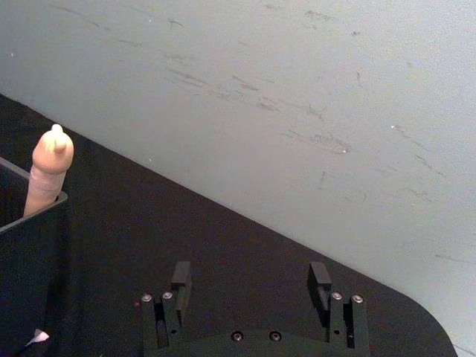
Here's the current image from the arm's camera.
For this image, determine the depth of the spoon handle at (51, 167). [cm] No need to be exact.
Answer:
14 centimetres.
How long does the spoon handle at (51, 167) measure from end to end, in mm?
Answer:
45 millimetres.
